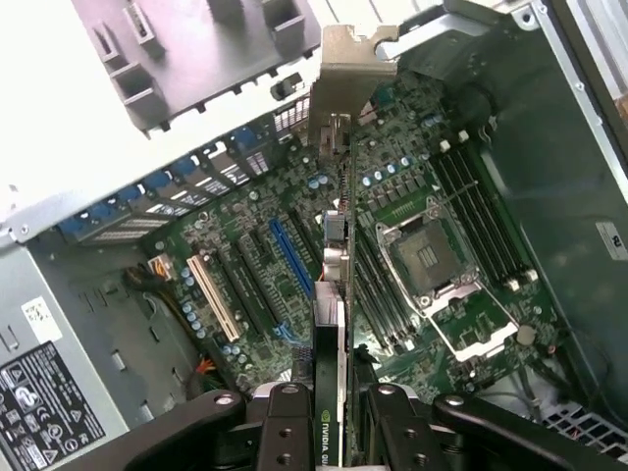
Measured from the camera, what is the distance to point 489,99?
316 millimetres

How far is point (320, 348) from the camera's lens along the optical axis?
0.130 metres

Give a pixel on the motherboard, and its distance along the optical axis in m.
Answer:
[392,186], 0.370 m

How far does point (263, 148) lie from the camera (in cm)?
26.7

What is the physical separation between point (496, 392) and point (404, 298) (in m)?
0.133

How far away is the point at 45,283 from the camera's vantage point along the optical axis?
0.218 meters

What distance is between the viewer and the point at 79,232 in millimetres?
252

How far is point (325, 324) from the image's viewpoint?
132 millimetres

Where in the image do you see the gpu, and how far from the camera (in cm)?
(332, 329), 13.1 cm

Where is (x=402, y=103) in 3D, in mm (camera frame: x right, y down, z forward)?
(86, -131, 371)

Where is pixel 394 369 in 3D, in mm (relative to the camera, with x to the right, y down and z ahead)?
(79, 126, 374)

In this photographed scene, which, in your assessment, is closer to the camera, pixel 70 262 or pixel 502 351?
pixel 70 262

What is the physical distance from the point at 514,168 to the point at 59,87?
0.435 metres

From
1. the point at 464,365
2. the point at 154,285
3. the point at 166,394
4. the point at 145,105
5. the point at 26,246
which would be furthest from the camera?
the point at 464,365

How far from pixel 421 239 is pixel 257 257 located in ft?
0.517

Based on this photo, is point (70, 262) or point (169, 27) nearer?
point (70, 262)

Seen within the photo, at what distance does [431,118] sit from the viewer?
366 millimetres

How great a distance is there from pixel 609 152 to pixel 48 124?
463 millimetres

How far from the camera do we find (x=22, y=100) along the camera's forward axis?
37.2cm
